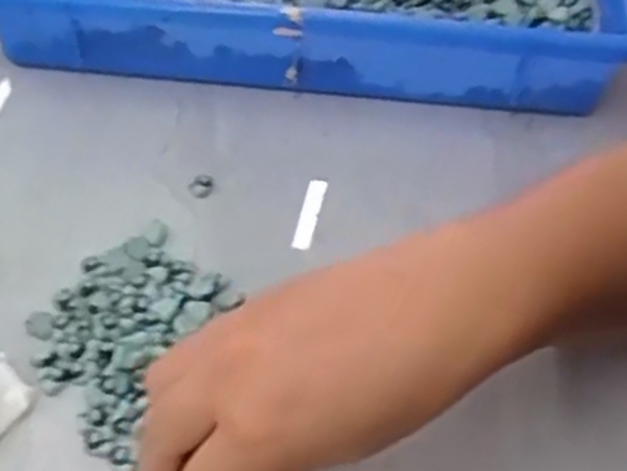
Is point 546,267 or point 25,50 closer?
point 546,267

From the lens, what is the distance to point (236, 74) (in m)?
0.512

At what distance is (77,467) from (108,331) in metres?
0.060

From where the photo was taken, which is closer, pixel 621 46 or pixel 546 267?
pixel 546 267

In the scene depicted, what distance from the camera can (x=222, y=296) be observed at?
0.421m

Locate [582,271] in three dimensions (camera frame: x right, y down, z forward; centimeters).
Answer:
(9.6, 1.3, 33.5)

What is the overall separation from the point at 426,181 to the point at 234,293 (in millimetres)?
140

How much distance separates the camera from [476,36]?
47.3cm

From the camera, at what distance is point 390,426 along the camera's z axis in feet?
0.990

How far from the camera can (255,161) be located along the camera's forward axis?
0.484 meters

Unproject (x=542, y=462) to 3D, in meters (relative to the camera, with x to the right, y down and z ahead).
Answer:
(0.093, 0.093, 0.385)

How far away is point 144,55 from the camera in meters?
0.505

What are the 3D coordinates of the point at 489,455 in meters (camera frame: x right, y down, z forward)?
(0.072, 0.091, 0.388)

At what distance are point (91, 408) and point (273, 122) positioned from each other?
0.652ft

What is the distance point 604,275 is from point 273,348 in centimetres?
13.0

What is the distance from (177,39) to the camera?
0.493 metres

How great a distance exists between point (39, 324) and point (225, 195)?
0.382 ft

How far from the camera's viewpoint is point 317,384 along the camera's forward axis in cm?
29.7

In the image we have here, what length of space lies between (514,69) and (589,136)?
0.066 m

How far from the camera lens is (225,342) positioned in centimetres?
31.4
